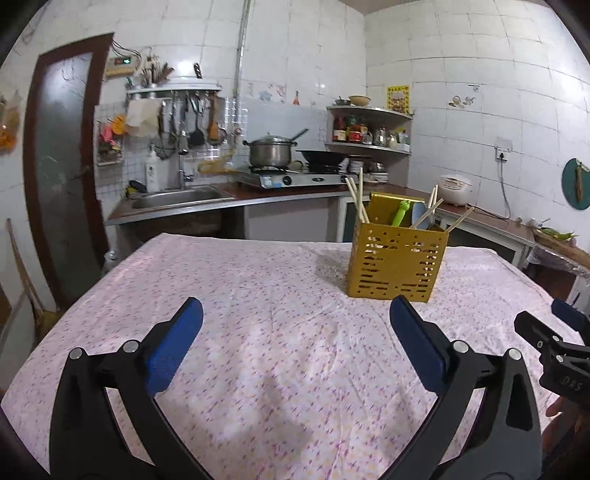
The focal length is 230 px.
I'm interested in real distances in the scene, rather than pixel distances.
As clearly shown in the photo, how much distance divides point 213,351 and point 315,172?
1249mm

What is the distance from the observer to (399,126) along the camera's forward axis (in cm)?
170.1

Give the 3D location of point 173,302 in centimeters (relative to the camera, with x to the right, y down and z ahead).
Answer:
(-18.7, 10.4, 30.5)

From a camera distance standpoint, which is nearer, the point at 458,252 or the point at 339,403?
the point at 339,403

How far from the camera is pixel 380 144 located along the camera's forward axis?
1.679 m

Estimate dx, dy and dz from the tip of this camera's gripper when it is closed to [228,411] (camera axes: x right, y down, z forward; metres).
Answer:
(-0.064, 0.136, 0.035)

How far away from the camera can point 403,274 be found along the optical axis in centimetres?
33.8

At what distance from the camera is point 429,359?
64mm

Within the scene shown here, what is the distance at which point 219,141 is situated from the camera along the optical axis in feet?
4.314

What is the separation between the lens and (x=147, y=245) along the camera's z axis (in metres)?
0.468

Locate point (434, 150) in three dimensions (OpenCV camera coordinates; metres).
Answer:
(1.145, -0.697, 1.518)

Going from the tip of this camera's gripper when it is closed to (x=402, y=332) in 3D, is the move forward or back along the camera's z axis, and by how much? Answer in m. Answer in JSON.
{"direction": "back", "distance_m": 0.040}

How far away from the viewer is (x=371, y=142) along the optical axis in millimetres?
1713

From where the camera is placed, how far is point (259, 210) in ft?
3.578

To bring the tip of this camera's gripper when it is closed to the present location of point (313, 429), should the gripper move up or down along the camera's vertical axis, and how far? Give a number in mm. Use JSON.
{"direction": "down", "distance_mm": 146}

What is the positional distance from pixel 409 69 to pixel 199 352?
92.11 inches

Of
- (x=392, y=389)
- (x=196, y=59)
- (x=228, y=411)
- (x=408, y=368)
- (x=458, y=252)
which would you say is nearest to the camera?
(x=228, y=411)

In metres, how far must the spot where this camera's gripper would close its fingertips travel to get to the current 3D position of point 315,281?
0.278

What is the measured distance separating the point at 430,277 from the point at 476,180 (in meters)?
1.553

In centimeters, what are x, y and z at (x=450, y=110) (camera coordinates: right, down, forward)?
(124.2, -98.8, 129.3)

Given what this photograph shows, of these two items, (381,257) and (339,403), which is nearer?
(339,403)

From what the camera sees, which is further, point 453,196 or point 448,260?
point 453,196

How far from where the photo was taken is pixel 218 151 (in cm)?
135.5

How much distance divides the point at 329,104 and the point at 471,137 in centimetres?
122.9

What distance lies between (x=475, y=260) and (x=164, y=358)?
69.2cm

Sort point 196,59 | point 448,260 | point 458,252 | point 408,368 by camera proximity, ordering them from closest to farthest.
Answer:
point 408,368, point 448,260, point 458,252, point 196,59

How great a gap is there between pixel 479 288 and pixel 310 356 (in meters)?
0.413
